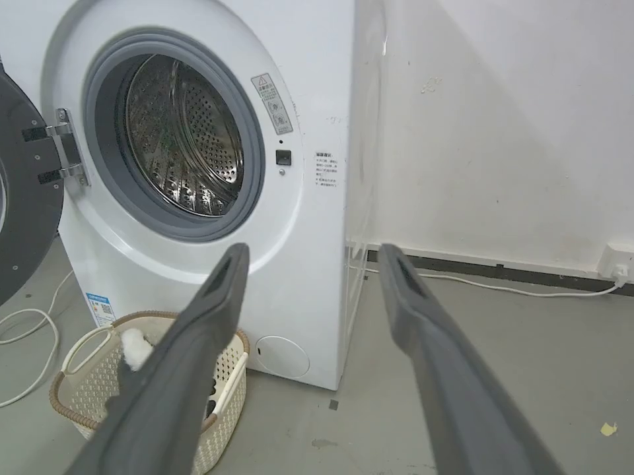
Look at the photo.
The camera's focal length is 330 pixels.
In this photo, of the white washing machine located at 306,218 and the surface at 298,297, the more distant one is the surface at 298,297.
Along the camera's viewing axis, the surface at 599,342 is 0.779 meters out.
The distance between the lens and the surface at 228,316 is 0.084 meters.
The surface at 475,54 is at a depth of 0.764 meters.
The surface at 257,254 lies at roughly 0.547 meters from the camera.
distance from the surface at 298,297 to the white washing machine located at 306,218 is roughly 0.148 meters
